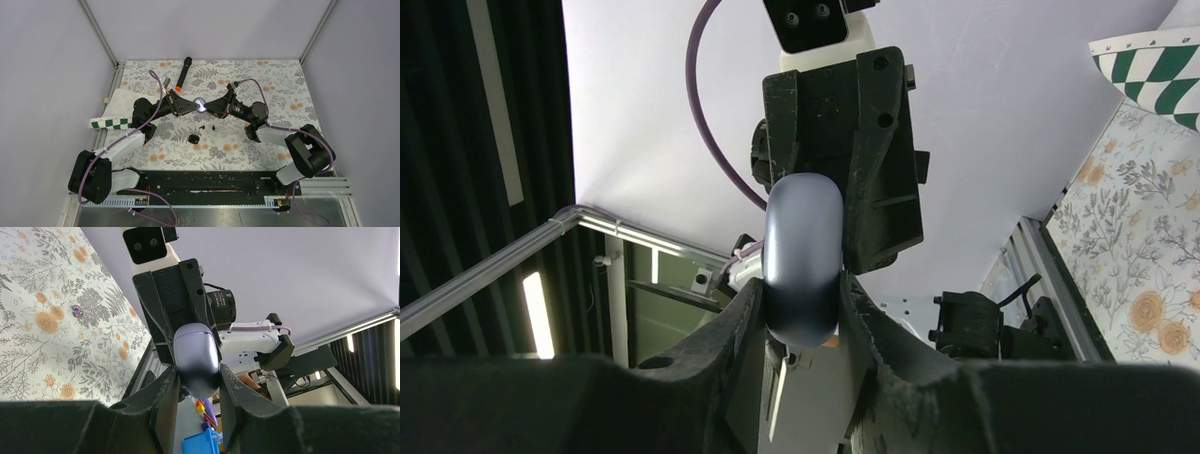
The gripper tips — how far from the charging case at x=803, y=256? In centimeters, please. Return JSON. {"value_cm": 1.9}
